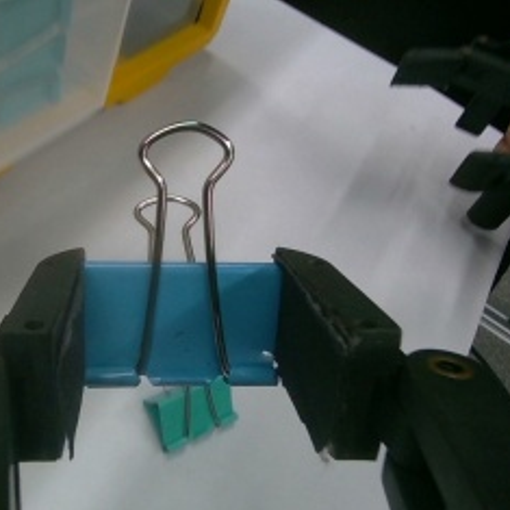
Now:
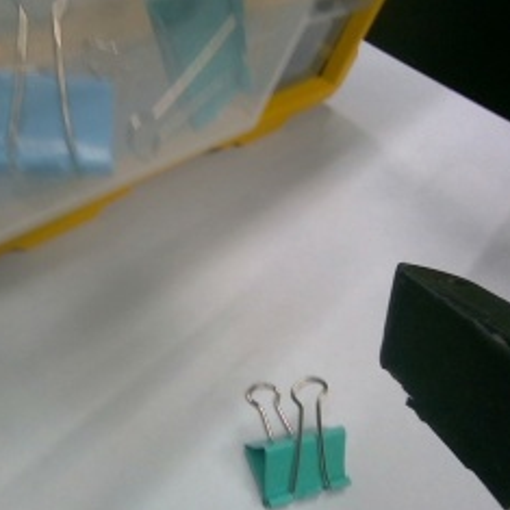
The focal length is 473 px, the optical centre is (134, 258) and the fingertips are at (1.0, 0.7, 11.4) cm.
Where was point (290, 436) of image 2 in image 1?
[181, 389]
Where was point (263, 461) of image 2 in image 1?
[158, 414]
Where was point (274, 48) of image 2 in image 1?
[108, 28]
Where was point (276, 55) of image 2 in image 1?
[112, 32]
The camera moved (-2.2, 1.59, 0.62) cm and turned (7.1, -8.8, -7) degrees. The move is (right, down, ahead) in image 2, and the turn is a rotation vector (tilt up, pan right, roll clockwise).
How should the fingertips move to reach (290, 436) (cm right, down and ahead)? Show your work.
Match in image 1: (181, 389)
Lens distortion: small
Corrected for the turn = (181, 389) rotated by (-7.1, 8.8, 7) degrees = (238, 469)
Disparity in x = 238 - 290 = -52 px
Pixels from centre = 238 - 134 = 104 px
Depth = (focal length * move right - pixels from centre * move ahead) / disparity = (473 * (-2.2) - 104 * 0.62) / (-52) = (-1040.6 - 64.48) / (-52) = -1105.08 / (-52) = 21.3 cm
Right of the camera = (x - centre x) * depth / focal length = (290 - 134) * 21.3 / 473 = 7.0 cm
Down from the camera = (y - centre y) * depth / focal length = (436 - 258) * 21.3 / 473 = 8.0 cm
From the fingertips = (right, down, depth) - fingertips = (7.0, 8.0, 21.3) - (1.0, 0.7, 11.4) = (6.0, 7.3, 9.9) cm
If I closed now, would that point be between the fingertips? no
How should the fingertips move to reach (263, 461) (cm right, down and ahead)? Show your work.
Match in image 1: (158, 414)
Lens distortion: small
Corrected for the turn = (158, 414) rotated by (-7.1, 8.8, 7) degrees = (211, 492)
Disparity in x = 211 - 263 = -52 px
Pixels from centre = 211 - 134 = 77 px
Depth = (focal length * move right - pixels from centre * move ahead) / disparity = (473 * (-2.2) - 77 * 0.62) / (-52) = (-1040.6 - 47.74) / (-52) = -1088.34 / (-52) = 20.9 cm
Right of the camera = (x - centre x) * depth / focal length = (263 - 134) * 20.9 / 473 = 5.7 cm
Down from the camera = (y - centre y) * depth / focal length = (461 - 258) * 20.9 / 473 = 9.0 cm
From the fingertips = (right, down, depth) - fingertips = (5.7, 9.0, 20.9) - (1.0, 0.7, 11.4) = (4.7, 8.3, 9.5) cm
If I closed now, would that point be between the fingertips? no
